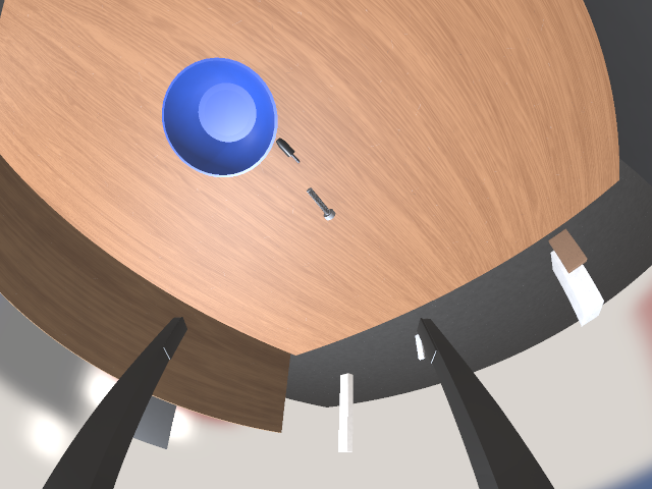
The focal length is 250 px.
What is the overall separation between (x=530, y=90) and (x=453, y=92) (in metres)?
0.109

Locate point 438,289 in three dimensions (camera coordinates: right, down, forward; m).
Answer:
(0.218, 0.088, 0.455)

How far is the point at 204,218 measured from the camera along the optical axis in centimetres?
35.8

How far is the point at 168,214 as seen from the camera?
1.162 ft

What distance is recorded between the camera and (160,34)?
171 mm

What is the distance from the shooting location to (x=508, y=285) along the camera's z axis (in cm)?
177.4

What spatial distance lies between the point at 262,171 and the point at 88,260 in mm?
515

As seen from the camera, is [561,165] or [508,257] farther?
[508,257]

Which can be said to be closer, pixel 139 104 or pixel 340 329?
pixel 139 104

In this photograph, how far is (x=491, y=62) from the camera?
0.185 meters

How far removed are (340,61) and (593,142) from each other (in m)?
0.397

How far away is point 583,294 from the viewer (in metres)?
1.115

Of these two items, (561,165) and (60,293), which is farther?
(60,293)

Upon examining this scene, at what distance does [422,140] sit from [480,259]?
25.4 centimetres

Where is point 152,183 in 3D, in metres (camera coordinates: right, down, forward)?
(-0.261, -0.091, 0.314)

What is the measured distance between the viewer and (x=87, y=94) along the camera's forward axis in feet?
0.659

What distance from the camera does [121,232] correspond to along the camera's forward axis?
0.387 m

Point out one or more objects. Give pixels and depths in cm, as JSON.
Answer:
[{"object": "bowl", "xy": [219, 117], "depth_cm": 24.9}, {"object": "bolt", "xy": [320, 203], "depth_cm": 32.0}, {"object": "plug", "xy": [286, 149], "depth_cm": 27.1}]
